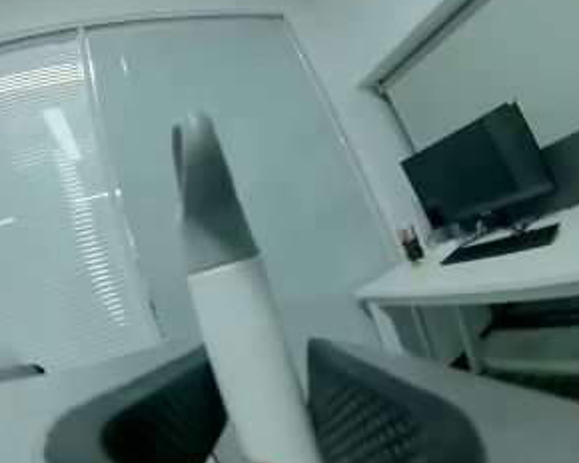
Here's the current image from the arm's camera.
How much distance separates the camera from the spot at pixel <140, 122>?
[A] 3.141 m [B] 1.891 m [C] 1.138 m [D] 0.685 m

[C]

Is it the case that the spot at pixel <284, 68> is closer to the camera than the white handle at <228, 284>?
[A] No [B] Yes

[A]

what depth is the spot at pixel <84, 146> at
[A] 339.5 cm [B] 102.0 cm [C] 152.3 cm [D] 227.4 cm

[B]

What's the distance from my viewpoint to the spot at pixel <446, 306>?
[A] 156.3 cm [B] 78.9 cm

[A]

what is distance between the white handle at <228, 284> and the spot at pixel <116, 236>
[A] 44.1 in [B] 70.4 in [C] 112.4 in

[A]

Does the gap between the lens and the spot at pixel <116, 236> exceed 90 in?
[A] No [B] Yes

[A]

